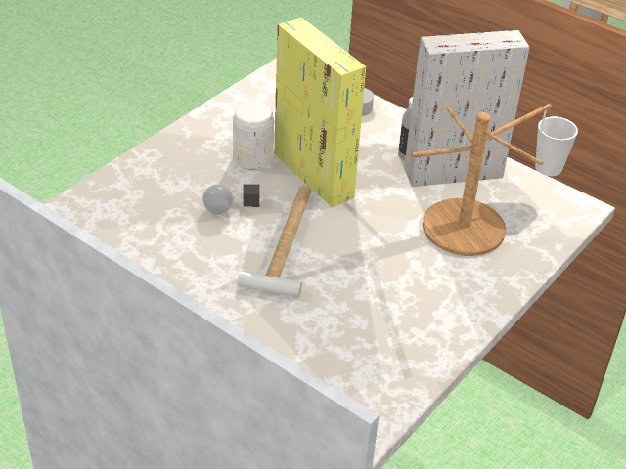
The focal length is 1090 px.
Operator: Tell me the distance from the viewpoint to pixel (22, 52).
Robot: 13.4 feet
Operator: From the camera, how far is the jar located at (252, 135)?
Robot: 6.9 feet
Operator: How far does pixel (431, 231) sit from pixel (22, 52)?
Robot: 8.3 feet
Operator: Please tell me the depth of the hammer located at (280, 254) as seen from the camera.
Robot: 6.4 feet
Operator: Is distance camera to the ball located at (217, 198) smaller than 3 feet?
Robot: no
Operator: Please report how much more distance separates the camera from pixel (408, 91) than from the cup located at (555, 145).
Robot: 2.4 feet
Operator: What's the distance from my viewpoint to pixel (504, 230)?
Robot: 6.7 feet
